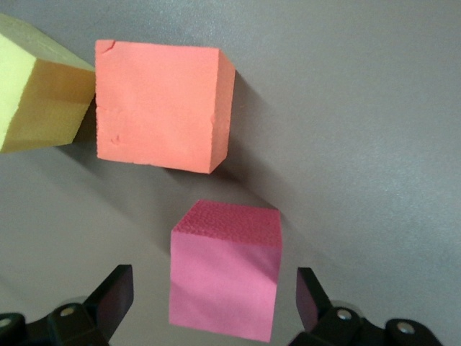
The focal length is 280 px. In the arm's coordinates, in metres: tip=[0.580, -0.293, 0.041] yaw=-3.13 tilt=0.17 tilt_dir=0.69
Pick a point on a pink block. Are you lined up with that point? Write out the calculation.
Pink block: pixel (225, 278)
Where the gripper would land: (215, 281)
Gap right in the picture ≈ 0.007 m
Gap up in the picture ≈ 0.010 m
Picture right, in the arm's axes = (cos(yaw), sin(yaw)) = (cos(-3.13), sin(-3.13)) = (-1.000, -0.012)
Picture up, in the arm's axes = (-sin(yaw), cos(yaw)) = (0.012, -1.000)
Move = gap right × picture right + gap up × picture up = 0.007 × (-1.000, -0.012) + 0.010 × (0.012, -1.000) = (-0.007, -0.010) m
New position = tip + move = (0.580, -0.293) + (-0.007, -0.010) = (0.573, -0.303) m
Length of the move = √((-0.007)² + (-0.010)²) = 0.012 m
Lined up (within 0.02 m)? 0.012 < 0.02, so yes
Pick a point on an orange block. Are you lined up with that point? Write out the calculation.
Orange block: pixel (162, 108)
Where the gripper would land: (215, 281)
Gap right in the picture ≈ -0.022 m
Gap up in the picture ≈ 0.099 m
Picture right, in the arm's axes = (cos(yaw), sin(yaw)) = (cos(-3.13), sin(-3.13)) = (-1.000, -0.012)
Picture up, in the arm's axes = (-sin(yaw), cos(yaw)) = (0.012, -1.000)
Move = gap right × picture right + gap up × picture up = -0.022 × (-1.000, -0.012) + 0.099 × (0.012, -1.000) = (0.023, -0.099) m
New position = tip + move = (0.580, -0.293) + (0.023, -0.099) = (0.603, -0.392) m
Length of the move = √(0.023² + (-0.099)²) = 0.102 m
Lined up (within 0.02 m)? 0.102 ≥ 0.02, so no
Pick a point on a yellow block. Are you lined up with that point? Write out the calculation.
Yellow block: pixel (32, 101)
Where the gripper would land: (215, 281)
Gap right in the picture ≈ -0.101 m
Gap up in the picture ≈ 0.106 m
Picture right, in the arm's axes = (cos(yaw), sin(yaw)) = (cos(-3.13), sin(-3.13)) = (-1.000, -0.012)
Picture up, in the arm's axes = (-sin(yaw), cos(yaw)) = (0.012, -1.000)
Move = gap right × picture right + gap up × picture up = -0.101 × (-1.000, -0.012) + 0.106 × (0.012, -1.000) = (0.102, -0.105) m
New position = tip + move = (0.580, -0.293) + (0.102, -0.105) = (0.682, -0.398) m
Length of the move = √(0.102² + (-0.105)²) = 0.146 m
Lined up (within 0.02 m)? 0.146 ≥ 0.02, so no
